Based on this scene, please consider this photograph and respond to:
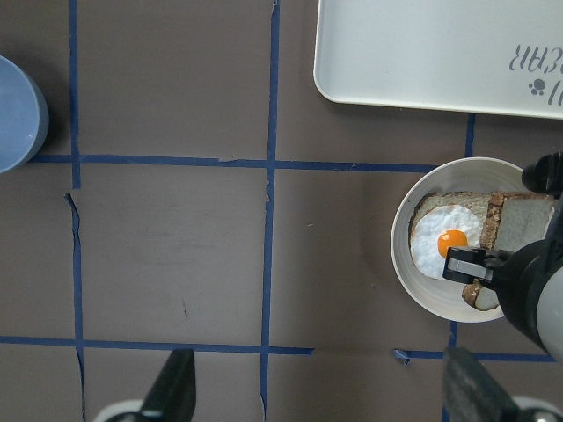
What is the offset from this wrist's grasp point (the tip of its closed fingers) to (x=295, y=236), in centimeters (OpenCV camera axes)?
(0.0, -2.6, 35.1)

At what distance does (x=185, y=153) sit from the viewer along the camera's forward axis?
502 mm

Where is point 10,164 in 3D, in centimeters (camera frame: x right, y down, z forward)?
(-32.0, -5.3, 47.3)

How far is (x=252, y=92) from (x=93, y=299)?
331mm

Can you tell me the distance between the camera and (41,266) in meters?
0.519

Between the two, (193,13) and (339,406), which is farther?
(339,406)

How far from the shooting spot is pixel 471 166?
480mm

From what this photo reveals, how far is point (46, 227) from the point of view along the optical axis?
0.514m

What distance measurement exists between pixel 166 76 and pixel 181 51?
3.5 centimetres

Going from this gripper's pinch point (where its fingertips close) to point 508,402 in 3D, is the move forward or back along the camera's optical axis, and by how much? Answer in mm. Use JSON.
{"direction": "back", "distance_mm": 50}

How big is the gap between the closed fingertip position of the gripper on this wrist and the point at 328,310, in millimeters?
370

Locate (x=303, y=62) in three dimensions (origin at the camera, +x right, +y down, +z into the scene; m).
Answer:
(0.021, -0.177, 0.489)

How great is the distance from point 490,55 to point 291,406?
0.506 metres

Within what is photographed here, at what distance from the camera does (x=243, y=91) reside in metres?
0.493

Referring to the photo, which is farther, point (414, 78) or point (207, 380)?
point (207, 380)

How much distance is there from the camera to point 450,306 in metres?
0.504

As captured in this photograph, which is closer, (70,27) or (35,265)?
(70,27)

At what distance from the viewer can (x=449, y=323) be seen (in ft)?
1.711

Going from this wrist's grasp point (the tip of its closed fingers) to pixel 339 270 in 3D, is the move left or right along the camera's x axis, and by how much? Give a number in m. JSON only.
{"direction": "right", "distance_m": 0.056}

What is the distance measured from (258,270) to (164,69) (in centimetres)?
27.3

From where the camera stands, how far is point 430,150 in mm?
498

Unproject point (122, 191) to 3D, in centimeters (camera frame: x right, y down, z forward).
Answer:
(-20.3, -2.4, 50.8)

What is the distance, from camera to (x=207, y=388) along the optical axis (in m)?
0.535

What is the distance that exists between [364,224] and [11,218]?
1.461 ft

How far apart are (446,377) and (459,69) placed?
438mm
